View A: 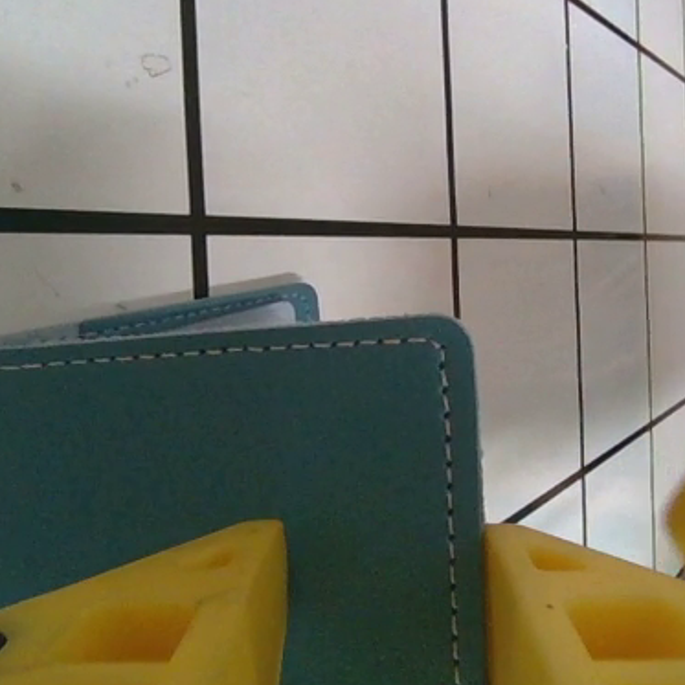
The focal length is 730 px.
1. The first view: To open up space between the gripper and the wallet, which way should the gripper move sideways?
Right.
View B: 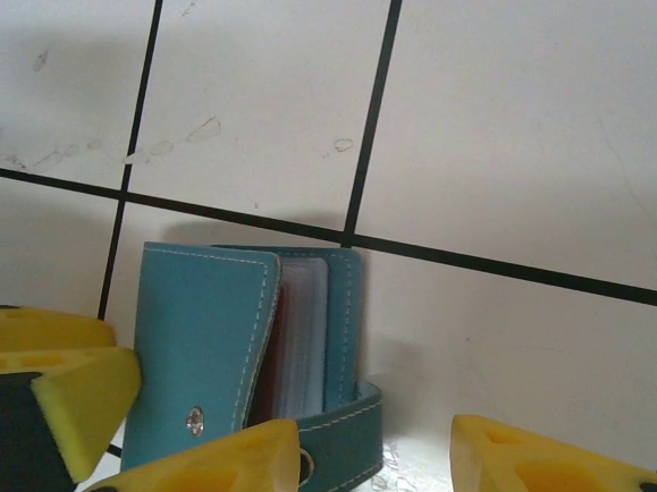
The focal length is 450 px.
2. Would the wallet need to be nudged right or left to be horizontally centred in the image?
Right.
